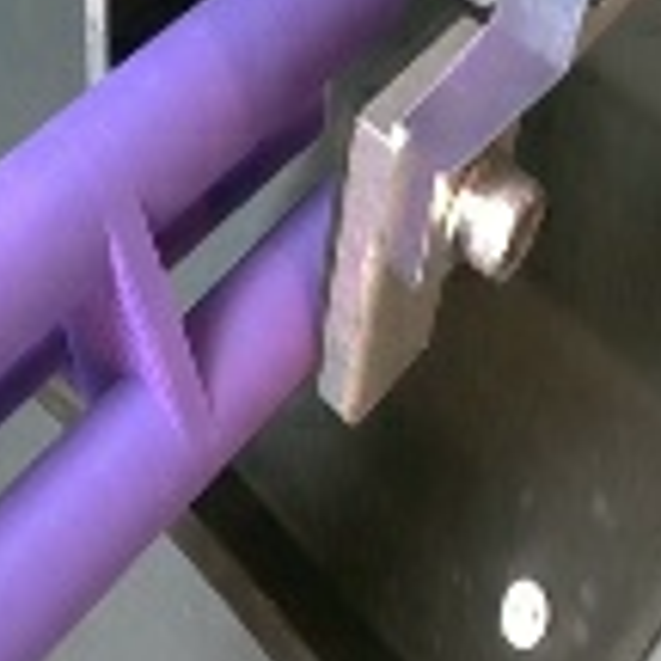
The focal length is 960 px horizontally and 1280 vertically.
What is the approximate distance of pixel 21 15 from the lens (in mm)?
307

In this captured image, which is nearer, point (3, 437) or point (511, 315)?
point (511, 315)

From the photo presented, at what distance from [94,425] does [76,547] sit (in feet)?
0.04

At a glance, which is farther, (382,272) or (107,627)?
(107,627)

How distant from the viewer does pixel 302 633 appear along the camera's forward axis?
0.19m

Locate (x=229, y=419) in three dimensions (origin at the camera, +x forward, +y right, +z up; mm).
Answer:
(137, -15, -10)

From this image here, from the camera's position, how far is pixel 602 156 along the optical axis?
0.674 ft

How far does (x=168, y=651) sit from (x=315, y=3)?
6.10 inches

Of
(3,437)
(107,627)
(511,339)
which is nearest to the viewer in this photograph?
(511,339)

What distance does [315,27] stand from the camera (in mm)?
147

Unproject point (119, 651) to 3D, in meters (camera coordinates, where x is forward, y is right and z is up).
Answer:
(0.261, -0.059, -0.068)

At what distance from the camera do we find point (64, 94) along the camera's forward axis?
0.30 metres

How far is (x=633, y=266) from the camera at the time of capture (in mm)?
210

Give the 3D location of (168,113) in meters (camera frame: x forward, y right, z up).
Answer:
(0.131, -0.022, 0.022)

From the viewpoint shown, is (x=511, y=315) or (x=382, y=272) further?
(x=511, y=315)

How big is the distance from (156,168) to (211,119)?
1.1 cm

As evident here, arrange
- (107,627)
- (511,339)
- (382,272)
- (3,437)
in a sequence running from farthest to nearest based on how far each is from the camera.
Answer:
(3,437)
(107,627)
(511,339)
(382,272)

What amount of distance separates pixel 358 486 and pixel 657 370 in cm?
6.9

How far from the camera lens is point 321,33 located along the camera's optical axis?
148 mm

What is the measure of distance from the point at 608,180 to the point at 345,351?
0.305 feet

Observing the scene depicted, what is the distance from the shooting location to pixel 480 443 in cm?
22.8

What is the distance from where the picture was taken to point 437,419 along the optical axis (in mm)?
233

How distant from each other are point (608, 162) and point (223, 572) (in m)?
0.10
